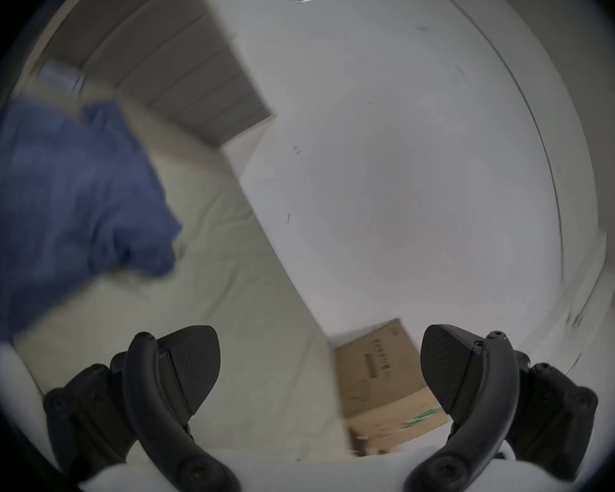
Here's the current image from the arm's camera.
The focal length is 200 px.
farther from camera (the point at (195, 301) vs the point at (218, 227))	The point at (218, 227)
true distance the point at (180, 213) to the point at (339, 371)	111.7 centimetres
the point at (348, 149) camera distance	106.1 centimetres
the point at (363, 92) / the point at (195, 301) distance	133.9 centimetres
the point at (363, 92) distance from viewpoint	97.3 centimetres
